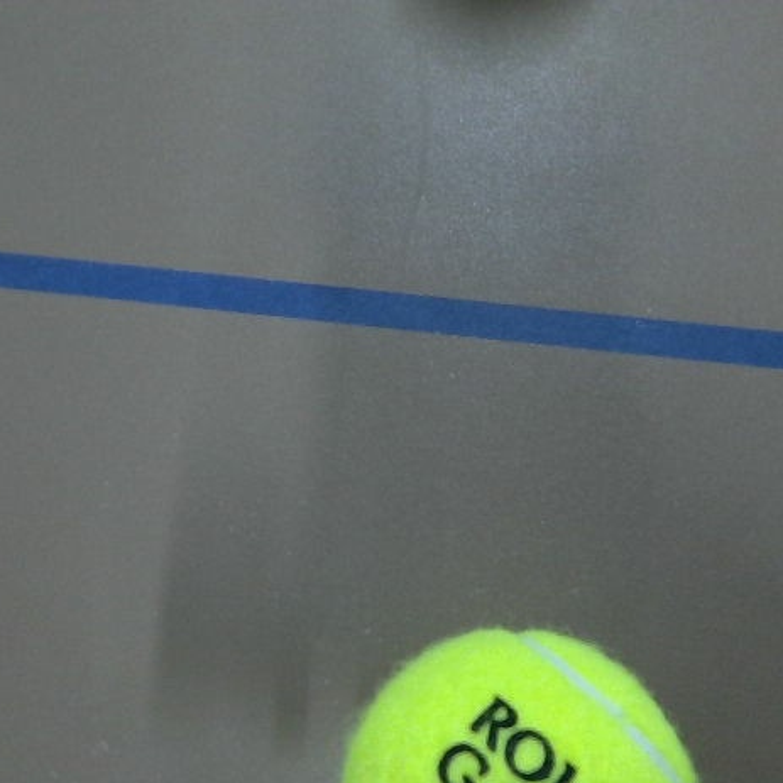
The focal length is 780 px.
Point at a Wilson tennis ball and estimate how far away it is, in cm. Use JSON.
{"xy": [503, 719], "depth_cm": 13.6}
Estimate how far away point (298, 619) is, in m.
0.197
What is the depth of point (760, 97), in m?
0.224
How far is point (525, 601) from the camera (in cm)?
19.7
